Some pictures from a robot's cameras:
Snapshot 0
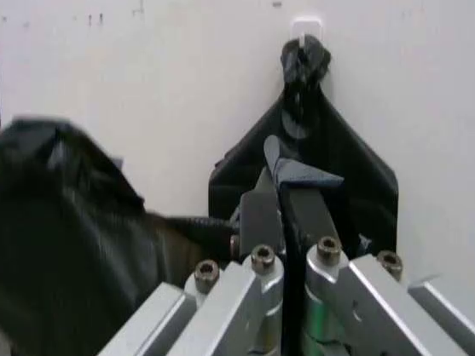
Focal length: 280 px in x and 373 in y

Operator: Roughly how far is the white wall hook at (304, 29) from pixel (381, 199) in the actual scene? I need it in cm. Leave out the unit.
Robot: 23.4
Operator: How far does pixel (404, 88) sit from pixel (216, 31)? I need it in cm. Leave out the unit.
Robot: 31.9
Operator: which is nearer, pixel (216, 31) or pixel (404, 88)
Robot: pixel (404, 88)
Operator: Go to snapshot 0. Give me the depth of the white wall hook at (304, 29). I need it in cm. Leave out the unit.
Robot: 44.9
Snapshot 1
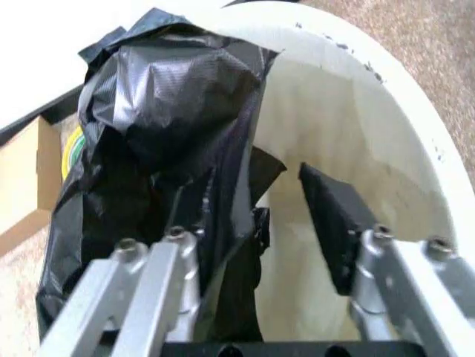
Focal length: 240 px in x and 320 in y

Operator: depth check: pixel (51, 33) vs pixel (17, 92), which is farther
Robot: pixel (17, 92)
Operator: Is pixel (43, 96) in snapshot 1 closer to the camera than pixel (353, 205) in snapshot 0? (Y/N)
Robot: N
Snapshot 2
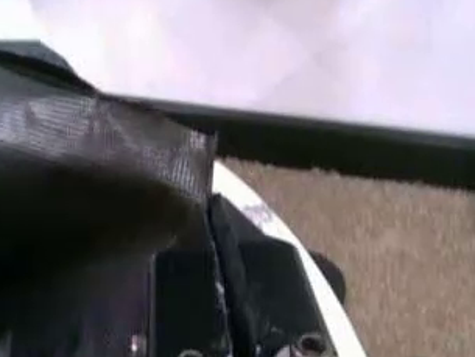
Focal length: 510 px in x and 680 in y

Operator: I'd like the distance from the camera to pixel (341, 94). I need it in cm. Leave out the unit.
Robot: 52.8
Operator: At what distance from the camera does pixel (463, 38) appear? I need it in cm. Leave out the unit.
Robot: 48.2
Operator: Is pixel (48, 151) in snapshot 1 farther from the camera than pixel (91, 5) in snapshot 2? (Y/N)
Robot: Y
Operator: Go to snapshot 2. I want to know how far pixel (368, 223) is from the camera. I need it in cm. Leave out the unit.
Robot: 54.7
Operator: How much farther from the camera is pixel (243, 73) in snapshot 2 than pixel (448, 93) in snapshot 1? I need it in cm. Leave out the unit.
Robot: 17.2
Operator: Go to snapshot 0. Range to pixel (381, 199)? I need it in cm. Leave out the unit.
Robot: 38.6
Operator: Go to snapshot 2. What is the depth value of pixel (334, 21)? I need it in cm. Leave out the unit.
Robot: 48.5
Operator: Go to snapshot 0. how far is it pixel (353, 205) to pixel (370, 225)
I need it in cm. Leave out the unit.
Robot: 3.1
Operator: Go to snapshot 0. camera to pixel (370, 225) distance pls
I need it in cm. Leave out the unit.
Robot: 39.7
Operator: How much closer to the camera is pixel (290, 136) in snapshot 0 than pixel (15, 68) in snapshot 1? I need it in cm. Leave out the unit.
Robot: 7.6
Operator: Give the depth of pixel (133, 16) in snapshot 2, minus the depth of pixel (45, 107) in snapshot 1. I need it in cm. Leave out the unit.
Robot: -13.2
